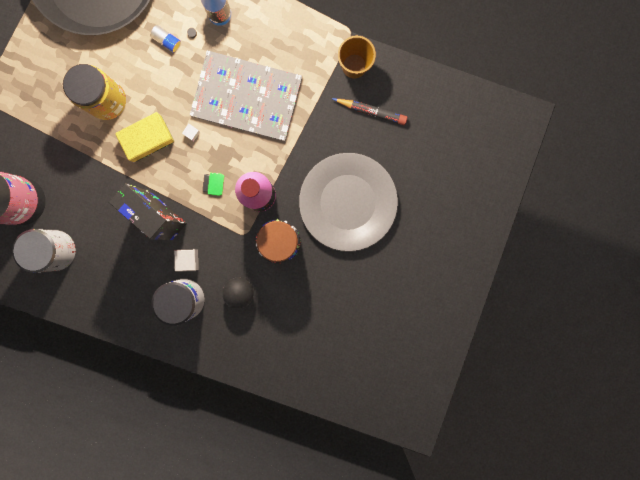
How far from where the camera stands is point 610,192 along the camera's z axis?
205.6 centimetres

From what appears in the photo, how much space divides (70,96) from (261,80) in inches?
13.23

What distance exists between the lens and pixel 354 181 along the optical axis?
1364mm

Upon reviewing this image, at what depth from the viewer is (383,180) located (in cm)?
135.4

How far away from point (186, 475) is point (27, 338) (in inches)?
23.77

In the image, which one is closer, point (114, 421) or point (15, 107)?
point (114, 421)

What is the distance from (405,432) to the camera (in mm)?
1364

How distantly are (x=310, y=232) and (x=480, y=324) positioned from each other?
877 millimetres

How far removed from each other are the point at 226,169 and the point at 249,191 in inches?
7.75

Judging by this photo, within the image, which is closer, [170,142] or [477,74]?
[170,142]

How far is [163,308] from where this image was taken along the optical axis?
1256 millimetres

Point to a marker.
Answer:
[373,111]

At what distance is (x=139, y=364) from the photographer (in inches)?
63.14

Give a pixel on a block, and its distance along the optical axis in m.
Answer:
(186, 260), 1.330 m

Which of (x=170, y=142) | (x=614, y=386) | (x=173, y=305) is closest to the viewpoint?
(x=173, y=305)

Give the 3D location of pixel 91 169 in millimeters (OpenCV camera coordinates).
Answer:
(-421, -130, 1368)

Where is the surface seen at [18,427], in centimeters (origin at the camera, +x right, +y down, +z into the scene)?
(-41.2, 25.6, 101.4)

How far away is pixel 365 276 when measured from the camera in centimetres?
136.7

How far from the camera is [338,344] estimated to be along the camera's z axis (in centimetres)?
136.6
